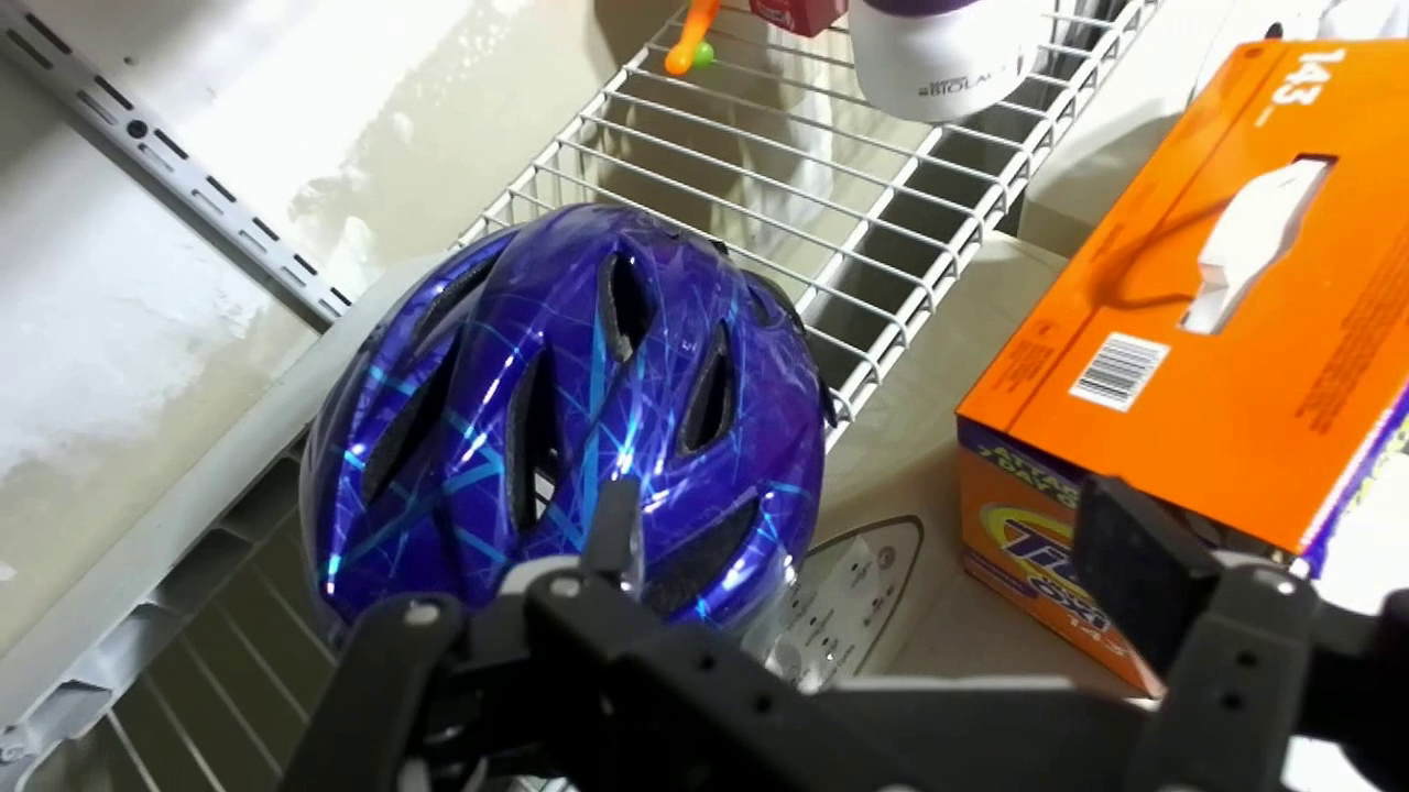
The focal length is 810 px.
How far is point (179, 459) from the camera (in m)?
0.496
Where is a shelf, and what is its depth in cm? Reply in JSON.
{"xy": [969, 230], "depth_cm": 42.3}
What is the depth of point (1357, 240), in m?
0.358
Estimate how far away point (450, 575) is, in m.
0.249
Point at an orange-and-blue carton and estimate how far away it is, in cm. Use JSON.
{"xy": [1201, 298], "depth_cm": 37.7}
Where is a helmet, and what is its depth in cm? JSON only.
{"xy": [582, 373], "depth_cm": 27.1}
